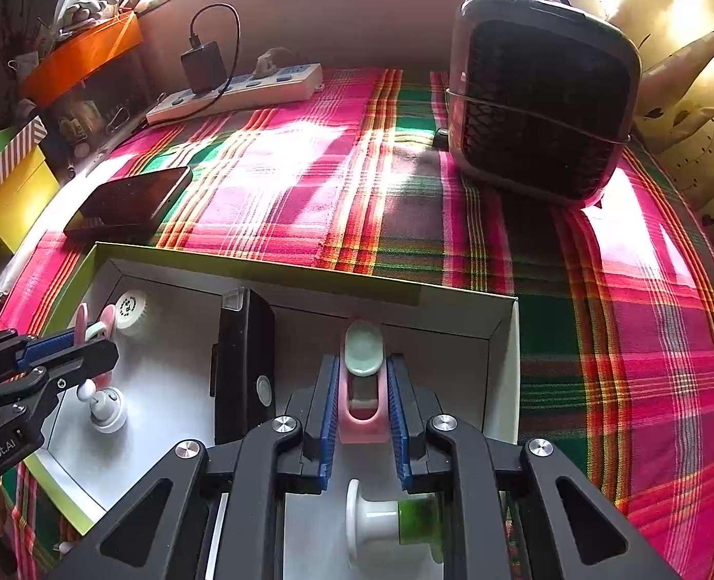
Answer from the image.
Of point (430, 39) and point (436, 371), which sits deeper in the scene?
point (430, 39)

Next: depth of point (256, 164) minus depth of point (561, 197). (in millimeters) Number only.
70

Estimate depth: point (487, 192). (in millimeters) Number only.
193

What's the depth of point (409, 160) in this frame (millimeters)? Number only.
219

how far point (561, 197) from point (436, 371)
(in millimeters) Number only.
139

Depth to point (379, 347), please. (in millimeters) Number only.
116

